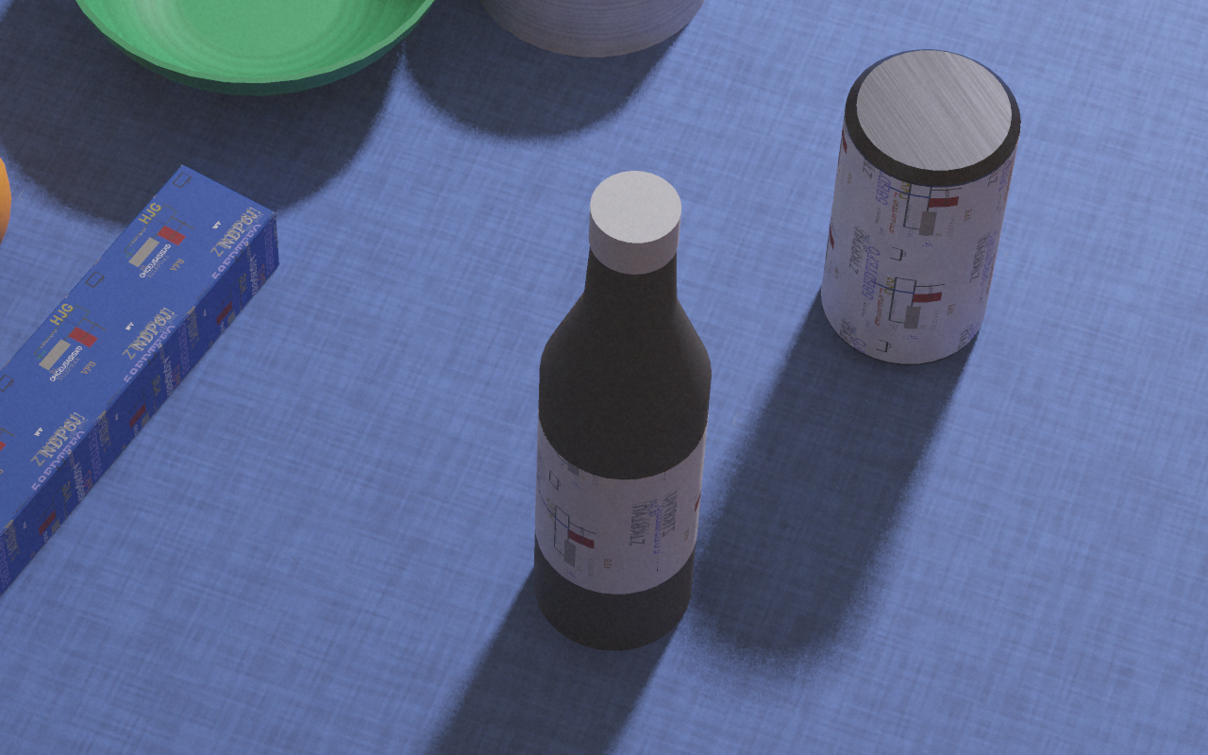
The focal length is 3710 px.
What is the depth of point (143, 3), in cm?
155.2
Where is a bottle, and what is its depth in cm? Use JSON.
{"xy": [622, 431], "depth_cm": 127.0}
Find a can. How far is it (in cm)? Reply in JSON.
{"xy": [918, 205], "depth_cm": 137.8}
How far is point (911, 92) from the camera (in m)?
1.388
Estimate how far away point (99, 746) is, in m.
1.355
